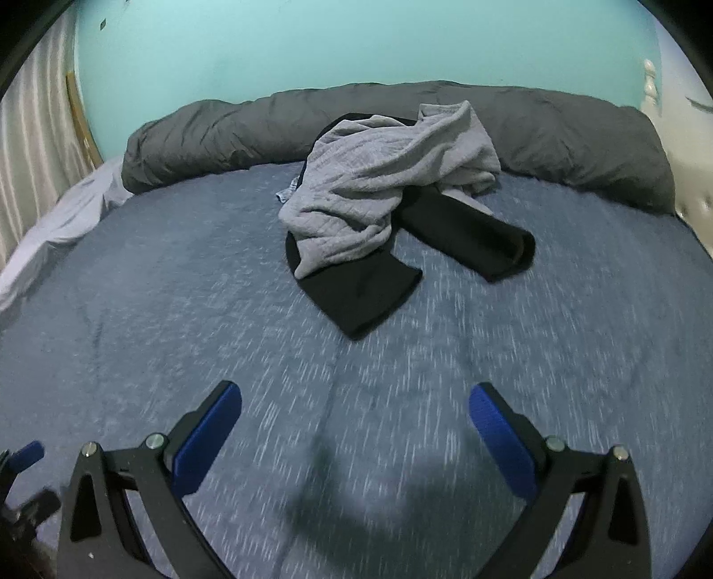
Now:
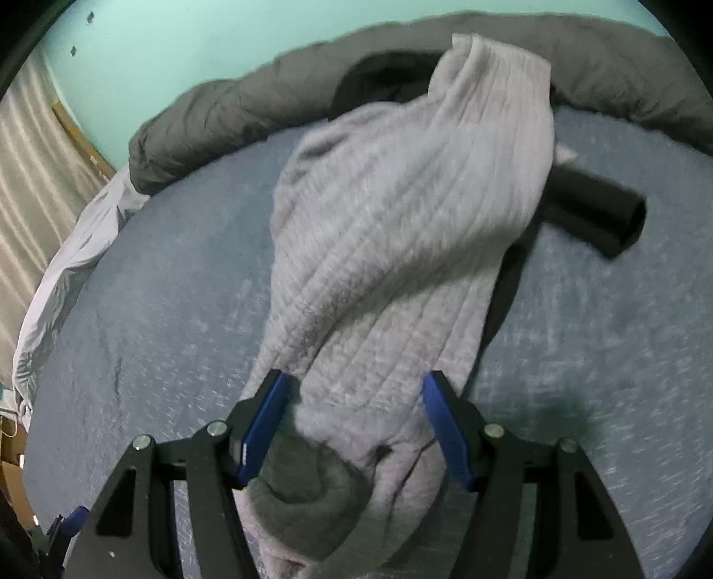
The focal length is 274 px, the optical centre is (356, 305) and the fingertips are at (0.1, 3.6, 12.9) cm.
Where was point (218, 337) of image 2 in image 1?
[198, 310]
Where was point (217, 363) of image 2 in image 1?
[196, 327]
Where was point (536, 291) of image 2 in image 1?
[422, 298]
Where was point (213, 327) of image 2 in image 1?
[194, 303]
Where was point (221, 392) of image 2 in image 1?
[198, 345]
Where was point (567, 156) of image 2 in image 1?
[484, 211]
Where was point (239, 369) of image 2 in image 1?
[214, 331]
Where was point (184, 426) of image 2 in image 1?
[163, 369]
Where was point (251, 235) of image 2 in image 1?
[231, 243]
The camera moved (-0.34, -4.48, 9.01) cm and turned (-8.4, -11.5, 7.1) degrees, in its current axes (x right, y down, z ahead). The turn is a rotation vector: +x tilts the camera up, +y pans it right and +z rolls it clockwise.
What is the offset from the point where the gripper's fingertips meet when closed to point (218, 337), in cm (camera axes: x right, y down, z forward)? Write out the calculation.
In image 1: (198, 310)
Lens distortion: large, but it mostly cancels out here
Corrected for the turn = (198, 310) rotated by (8.4, 11.5, -7.1) degrees = (263, 286)
Parallax in y = 286 - 337 = -51 px
Pixels from centre = 286 - 305 = -19 px
Depth = (focal length × move down - pixels from centre × move ahead) / parallax = (274 × (-4.48) - (-19) × 9.01) / (-51) = (-1227.52 - (-171.19)) / (-51) = -1056.33 / (-51) = 20.7 cm
Right of the camera ≈ -11.5 cm
Down from the camera ≈ 2.7 cm
From the fingertips = (right, down, depth) - fingertips = (-11.5, 2.7, 20.7) - (0.1, 3.6, 12.9) = (-11.6, -0.9, 7.8) cm
Is that point where the fingertips would close? no
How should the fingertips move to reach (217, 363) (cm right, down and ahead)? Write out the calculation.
In image 1: (196, 327)
Lens distortion: large, but it mostly cancels out here
Corrected for the turn = (196, 327) rotated by (8.4, 11.5, -7.1) degrees = (264, 301)
Parallax in y = 301 - 363 = -62 px
Pixels from centre = 301 - 305 = -4 px
Depth = (focal length × move down - pixels from centre × move ahead) / parallax = (274 × (-4.48) - (-4) × 9.01) / (-62) = (-1227.52 - (-36.04)) / (-62) = -1191.48 / (-62) = 19.2 cm
Right of the camera ≈ -10.9 cm
Down from the camera ≈ 4.5 cm
From the fingertips = (right, down, depth) - fingertips = (-10.9, 4.5, 19.2) - (0.1, 3.6, 12.9) = (-11.0, 0.9, 6.3) cm
Is that point where the fingertips would close? no
